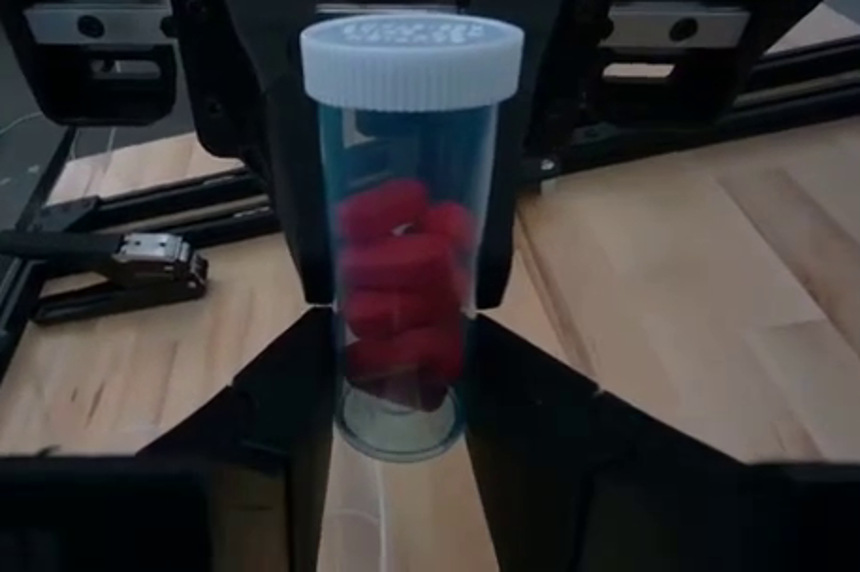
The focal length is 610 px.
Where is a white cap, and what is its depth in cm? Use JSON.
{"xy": [418, 61], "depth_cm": 6.9}
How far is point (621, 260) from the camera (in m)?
0.394
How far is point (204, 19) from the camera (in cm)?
12.3
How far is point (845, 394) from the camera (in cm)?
30.2
